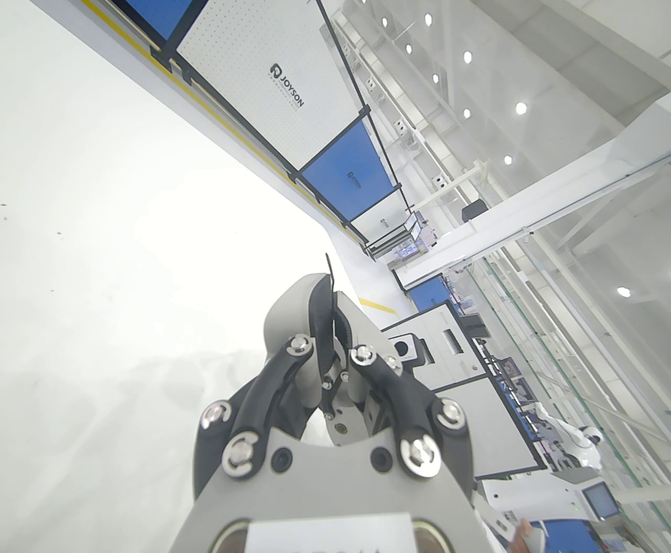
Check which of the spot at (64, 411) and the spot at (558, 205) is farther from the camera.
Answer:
the spot at (558, 205)
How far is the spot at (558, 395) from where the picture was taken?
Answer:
3.84 m
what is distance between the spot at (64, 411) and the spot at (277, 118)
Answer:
2.10 m
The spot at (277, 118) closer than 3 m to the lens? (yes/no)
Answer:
yes
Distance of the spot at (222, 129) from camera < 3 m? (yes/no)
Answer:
yes
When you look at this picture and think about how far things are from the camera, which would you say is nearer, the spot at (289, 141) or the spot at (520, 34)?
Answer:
the spot at (289, 141)
